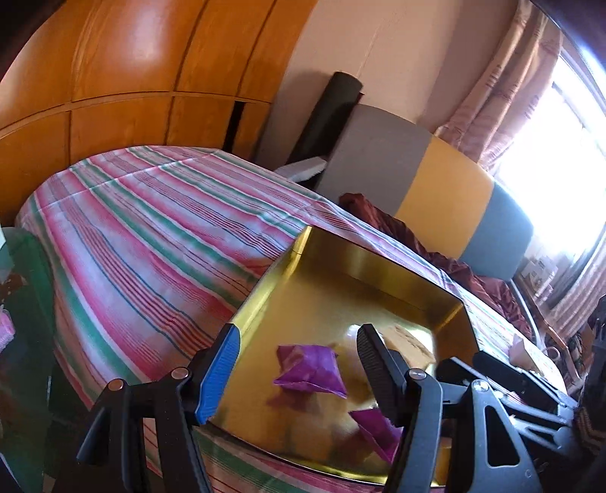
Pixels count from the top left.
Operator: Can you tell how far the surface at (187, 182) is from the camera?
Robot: The surface at (187, 182) sits 41.1 centimeters from the camera.
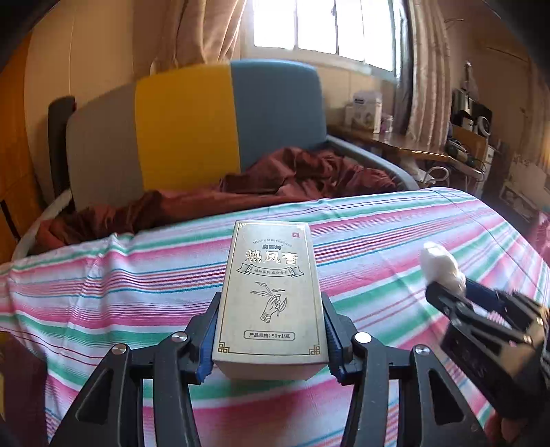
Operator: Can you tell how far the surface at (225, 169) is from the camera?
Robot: The surface at (225, 169) sits 74.3 centimeters from the camera.
